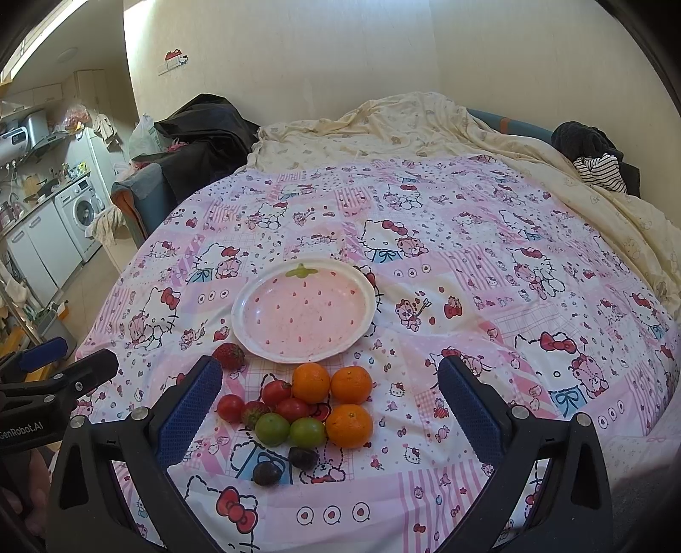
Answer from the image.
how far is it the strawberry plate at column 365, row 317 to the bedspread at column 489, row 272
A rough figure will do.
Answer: 21 centimeters
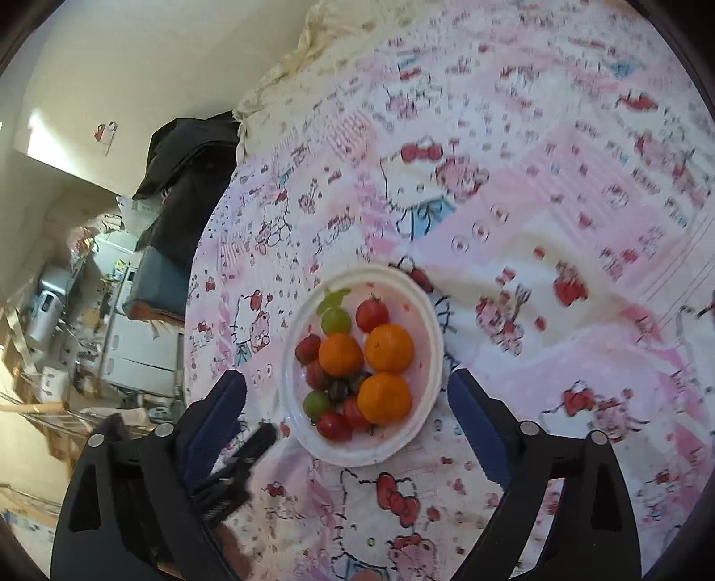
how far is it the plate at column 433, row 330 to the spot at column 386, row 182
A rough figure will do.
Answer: 19 centimeters
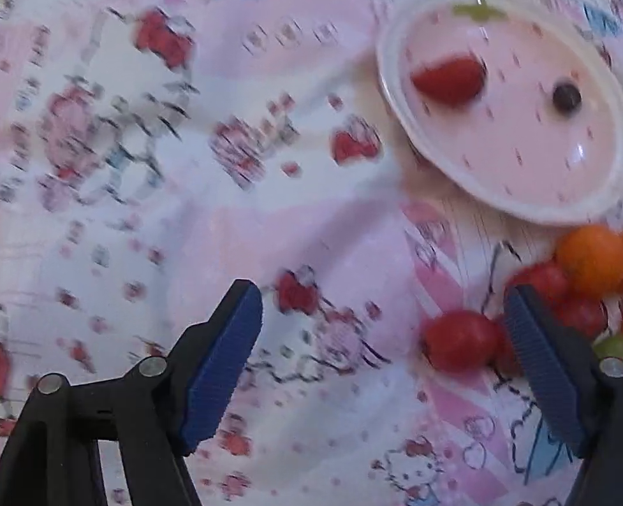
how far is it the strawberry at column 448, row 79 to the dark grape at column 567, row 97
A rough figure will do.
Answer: 10 centimeters
